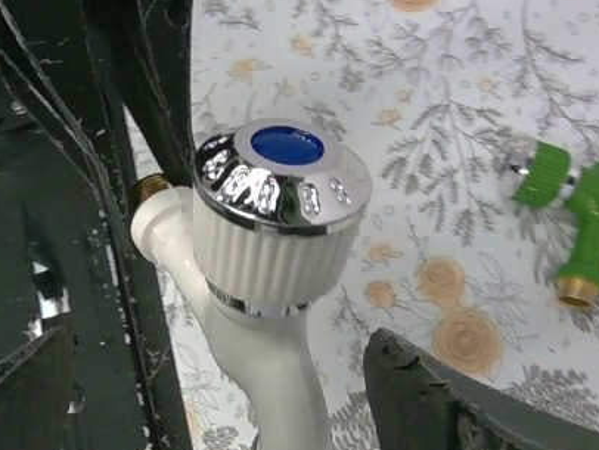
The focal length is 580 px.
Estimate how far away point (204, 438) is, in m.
0.363
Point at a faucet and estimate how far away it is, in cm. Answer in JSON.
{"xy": [253, 242], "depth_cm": 11.4}
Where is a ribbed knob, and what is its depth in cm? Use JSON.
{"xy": [282, 194], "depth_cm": 11.0}
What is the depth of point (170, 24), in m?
0.156
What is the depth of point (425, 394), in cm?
10.4
